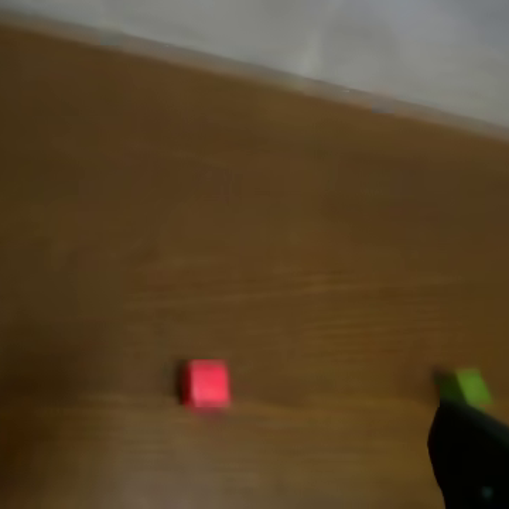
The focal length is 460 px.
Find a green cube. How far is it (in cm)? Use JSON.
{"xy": [464, 388], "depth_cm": 37.6}
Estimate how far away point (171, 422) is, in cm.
31.3
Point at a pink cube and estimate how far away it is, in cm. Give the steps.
Position in the image: (202, 382)
Edges: (205, 359), (205, 407)
Apparent size = 407 - 359 = 48 px
True size: about 3.2 cm
Distance = focal length * true size / apparent size = 460 * 3.2 / 48 = 30.7 cm
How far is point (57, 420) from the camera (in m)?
0.29
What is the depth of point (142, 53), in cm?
49.9
